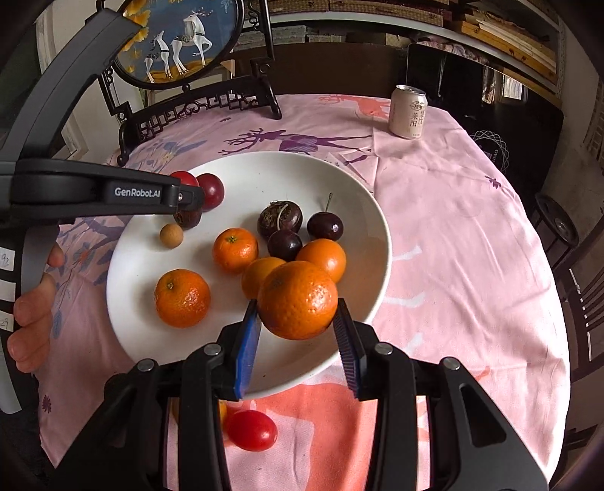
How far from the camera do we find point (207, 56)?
33.9 cm

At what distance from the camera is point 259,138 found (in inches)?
13.84

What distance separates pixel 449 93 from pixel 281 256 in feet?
9.163

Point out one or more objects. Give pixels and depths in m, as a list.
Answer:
- loose tomato (251, 431): 0.101 m
- small tan fruit (171, 235): 0.200 m
- drink can (409, 111): 0.306 m

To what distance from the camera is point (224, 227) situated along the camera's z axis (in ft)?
0.738

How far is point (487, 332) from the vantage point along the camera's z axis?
136mm

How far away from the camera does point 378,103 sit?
0.471m

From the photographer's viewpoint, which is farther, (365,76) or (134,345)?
(365,76)

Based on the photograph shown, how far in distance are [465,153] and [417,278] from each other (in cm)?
29.2

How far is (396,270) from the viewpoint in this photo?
0.186 metres

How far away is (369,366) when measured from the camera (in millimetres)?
72

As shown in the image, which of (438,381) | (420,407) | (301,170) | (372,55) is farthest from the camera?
(372,55)

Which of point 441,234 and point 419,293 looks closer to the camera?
point 419,293

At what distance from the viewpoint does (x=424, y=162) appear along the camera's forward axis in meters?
0.276

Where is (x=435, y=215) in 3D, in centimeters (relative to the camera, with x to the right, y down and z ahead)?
(15.0, -3.4, 22.2)

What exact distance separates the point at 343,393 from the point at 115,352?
0.202 metres

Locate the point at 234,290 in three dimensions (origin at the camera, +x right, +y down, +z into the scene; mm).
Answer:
(-52, 36, 182)

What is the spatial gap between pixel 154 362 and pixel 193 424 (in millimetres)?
35
